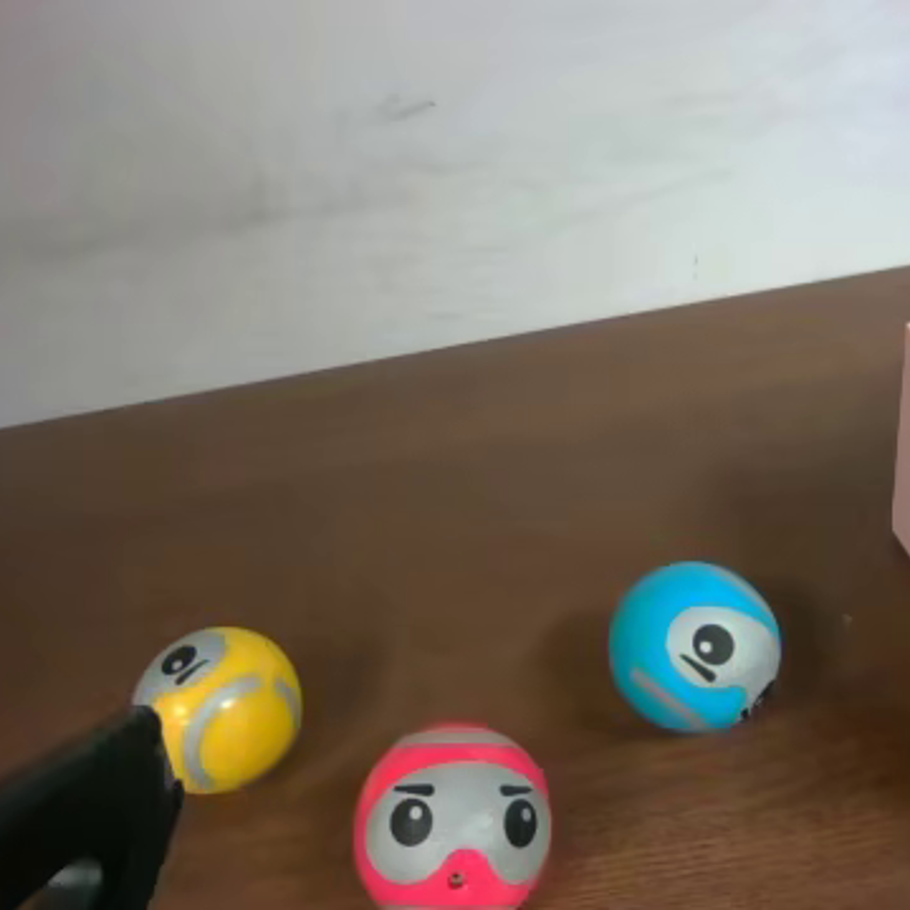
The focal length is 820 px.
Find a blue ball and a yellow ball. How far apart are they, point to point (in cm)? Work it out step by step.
Blue ball: pixel (696, 635), depth ≈ 26.3 cm
Yellow ball: pixel (218, 686), depth ≈ 27.6 cm
Difference across the image ≈ 16.1 cm
Depth difference = 27.6 - 26.3 = 1.3 cm
Distance = sqrt(difference across the image^2 + depth difference^2) = sqrt(16.1^2 + 1.3^2) = 16.2 cm
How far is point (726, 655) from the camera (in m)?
0.262
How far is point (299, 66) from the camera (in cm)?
51.4
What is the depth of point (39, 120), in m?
0.516
